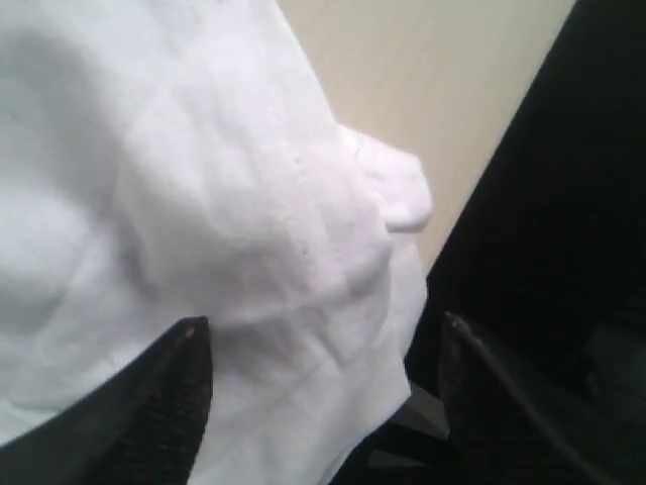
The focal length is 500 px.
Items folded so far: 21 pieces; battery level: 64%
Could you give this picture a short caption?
A gripper's dark fingers reach toward soft fabric near the edge of a pale surface.
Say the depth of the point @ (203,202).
0.127 m
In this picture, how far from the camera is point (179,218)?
0.127 m
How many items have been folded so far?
So far, 21 pieces have been folded.
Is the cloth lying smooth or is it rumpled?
Rumpled, with loose folds.
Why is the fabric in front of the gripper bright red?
It's actually white.
